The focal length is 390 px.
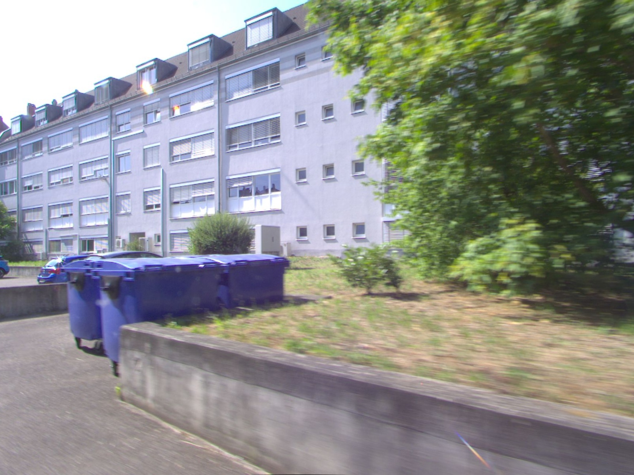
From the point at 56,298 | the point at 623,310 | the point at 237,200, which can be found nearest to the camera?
the point at 623,310

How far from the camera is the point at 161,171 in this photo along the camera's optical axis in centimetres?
2728

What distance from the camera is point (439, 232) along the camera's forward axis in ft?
19.2

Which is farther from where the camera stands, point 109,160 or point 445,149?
point 109,160

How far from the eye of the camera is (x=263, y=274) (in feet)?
18.0

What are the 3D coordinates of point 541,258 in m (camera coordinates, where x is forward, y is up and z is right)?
(3.64, -0.19, 2.04)

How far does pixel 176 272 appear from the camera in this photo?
14.2 feet

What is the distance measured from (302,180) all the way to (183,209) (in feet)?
31.8

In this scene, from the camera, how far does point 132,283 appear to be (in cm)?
402

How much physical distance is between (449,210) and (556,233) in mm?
2541

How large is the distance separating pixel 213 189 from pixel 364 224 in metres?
10.6

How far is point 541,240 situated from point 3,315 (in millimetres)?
10461

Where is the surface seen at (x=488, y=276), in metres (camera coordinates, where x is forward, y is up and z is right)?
(4.01, -0.39, 1.72)

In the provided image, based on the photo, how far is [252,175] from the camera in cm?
2323

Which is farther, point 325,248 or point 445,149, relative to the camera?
point 325,248

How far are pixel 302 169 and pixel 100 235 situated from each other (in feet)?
64.0

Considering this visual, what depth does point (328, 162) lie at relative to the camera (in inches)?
813

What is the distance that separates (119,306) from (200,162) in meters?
22.6

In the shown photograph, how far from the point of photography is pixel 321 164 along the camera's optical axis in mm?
20863

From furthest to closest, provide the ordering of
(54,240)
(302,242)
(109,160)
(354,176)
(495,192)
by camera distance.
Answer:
1. (54,240)
2. (109,160)
3. (302,242)
4. (354,176)
5. (495,192)

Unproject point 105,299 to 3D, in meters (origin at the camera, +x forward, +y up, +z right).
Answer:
(4.36, -0.69, -2.43)

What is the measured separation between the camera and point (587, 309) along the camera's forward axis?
4563 mm
